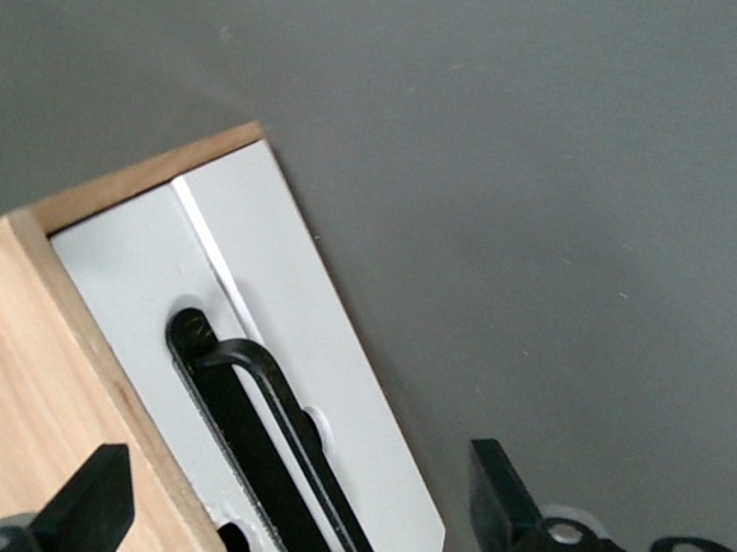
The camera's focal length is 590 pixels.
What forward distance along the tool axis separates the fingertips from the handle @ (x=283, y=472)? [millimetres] 104mm more.
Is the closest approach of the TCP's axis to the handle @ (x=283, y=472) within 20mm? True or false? false
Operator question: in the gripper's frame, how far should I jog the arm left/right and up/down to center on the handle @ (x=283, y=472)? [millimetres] It's 16mm left and 46mm down in the gripper's frame.
